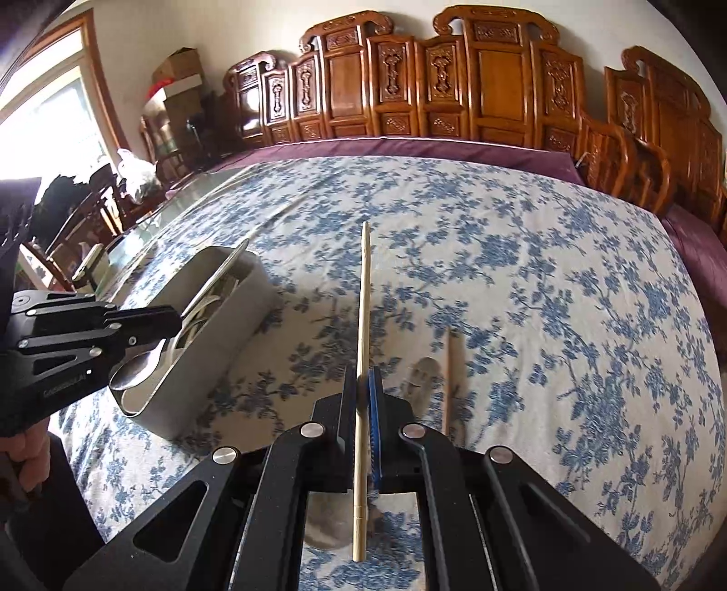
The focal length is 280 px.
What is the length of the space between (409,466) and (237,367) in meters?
0.220

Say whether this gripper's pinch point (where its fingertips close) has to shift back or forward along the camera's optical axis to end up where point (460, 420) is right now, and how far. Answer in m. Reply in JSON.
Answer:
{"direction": "forward", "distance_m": 0.051}

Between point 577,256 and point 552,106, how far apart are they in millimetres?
924

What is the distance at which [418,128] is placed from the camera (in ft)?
3.315

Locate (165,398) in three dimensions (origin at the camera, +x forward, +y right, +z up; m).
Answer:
(0.181, -0.162, -0.076)

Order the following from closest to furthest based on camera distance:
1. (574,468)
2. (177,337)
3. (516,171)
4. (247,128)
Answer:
(574,468), (177,337), (516,171), (247,128)

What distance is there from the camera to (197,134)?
128.5cm

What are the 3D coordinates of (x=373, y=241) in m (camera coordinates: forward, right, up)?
(0.339, 0.015, 0.081)

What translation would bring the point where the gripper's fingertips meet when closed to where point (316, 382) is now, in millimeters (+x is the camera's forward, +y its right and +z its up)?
(93, -38, -25)

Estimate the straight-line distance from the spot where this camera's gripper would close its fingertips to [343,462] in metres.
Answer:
0.059

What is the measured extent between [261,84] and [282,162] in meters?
1.138

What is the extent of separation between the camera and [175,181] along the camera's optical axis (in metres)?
1.374

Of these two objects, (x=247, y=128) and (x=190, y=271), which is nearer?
(x=190, y=271)

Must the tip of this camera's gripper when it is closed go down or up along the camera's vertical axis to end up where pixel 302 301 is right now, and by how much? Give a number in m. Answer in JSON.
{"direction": "up", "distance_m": 0.042}

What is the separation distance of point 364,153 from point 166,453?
1031mm

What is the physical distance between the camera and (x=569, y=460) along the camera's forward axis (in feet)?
0.447

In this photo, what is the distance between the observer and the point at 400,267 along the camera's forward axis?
298mm

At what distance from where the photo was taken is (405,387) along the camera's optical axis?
0.678ft

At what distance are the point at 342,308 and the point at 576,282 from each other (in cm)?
25.6

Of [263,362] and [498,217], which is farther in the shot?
[498,217]

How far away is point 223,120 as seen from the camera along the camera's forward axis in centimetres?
145.6

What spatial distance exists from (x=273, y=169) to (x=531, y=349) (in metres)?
0.684

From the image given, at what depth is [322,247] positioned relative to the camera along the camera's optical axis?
13.78 inches

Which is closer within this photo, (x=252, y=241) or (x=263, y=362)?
(x=263, y=362)

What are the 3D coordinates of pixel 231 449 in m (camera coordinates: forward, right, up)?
(0.068, -0.038, -0.042)

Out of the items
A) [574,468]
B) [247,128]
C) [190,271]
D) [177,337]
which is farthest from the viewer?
[247,128]

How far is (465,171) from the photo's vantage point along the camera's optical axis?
0.449 meters
